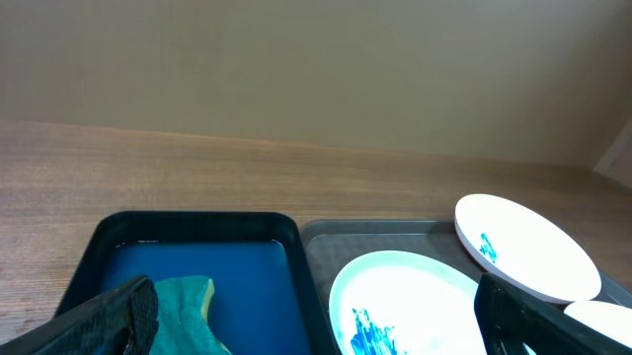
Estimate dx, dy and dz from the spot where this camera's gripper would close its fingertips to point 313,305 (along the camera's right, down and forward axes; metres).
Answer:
(-0.001, 0.078, 0.185)

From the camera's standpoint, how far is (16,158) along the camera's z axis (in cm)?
42.1

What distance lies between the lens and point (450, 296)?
344 millimetres

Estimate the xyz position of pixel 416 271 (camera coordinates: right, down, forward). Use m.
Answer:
(0.112, 0.105, 0.359)

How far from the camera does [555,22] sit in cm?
63.6

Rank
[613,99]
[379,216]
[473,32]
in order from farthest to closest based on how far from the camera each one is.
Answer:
[613,99] > [473,32] > [379,216]

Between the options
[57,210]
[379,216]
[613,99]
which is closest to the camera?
[57,210]

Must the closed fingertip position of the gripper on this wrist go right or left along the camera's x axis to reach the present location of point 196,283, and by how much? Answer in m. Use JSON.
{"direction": "left", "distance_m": 0.099}

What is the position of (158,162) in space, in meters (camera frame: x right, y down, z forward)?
(-0.238, -0.025, 0.482)

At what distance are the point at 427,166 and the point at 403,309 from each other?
1.346 ft

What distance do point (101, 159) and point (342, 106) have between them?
415 millimetres

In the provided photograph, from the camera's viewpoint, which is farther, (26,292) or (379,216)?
(379,216)

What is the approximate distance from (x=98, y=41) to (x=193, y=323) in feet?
1.523

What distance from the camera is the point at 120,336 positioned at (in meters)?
0.082

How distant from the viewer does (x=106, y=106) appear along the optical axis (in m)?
0.529

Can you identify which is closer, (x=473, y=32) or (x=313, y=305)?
(x=313, y=305)

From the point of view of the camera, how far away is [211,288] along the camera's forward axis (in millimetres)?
271

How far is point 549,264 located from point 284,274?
35.7 centimetres

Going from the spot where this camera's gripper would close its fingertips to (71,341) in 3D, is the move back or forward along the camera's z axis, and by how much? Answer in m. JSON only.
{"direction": "back", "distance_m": 0.031}

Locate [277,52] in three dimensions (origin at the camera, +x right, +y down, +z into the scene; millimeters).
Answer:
(-65, -215, 547)

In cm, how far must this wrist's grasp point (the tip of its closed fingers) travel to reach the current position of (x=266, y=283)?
23.4

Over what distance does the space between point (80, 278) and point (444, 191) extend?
0.540 m

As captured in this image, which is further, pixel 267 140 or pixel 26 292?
pixel 267 140

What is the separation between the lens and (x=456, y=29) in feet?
1.960

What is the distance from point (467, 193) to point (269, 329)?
18.38 inches

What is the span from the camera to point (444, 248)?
426 mm

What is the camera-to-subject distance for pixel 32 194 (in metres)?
0.367
